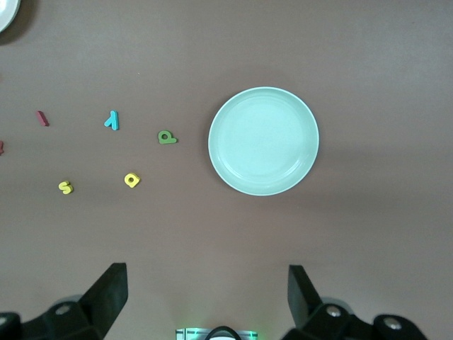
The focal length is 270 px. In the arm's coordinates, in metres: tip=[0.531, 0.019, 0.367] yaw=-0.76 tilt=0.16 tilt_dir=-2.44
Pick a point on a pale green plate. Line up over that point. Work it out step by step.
Pale green plate: at (263, 140)
Spot straight below the gripper: (223, 150)
Error right in the image: about 0.075 m
Error up in the image: about 0.017 m
Image right, in the arm's axes = (cos(yaw), sin(yaw)) = (cos(-0.76), sin(-0.76)) = (0.725, -0.689)
Image up, in the arm's axes = (-sin(yaw), cos(yaw)) = (0.689, 0.725)
Move = error right * image right + error up * image up = 0.075 * (0.725, -0.689) + 0.017 * (0.689, 0.725) = (0.066, -0.039) m
Target = tip + move = (0.531, 0.019) + (0.066, -0.039) = (0.597, -0.020) m
Length of the move = sqrt(0.066^2 + (-0.039)^2) = 0.077 m
Already lined up (within 0.02 m)? 0.077 >= 0.02, so no
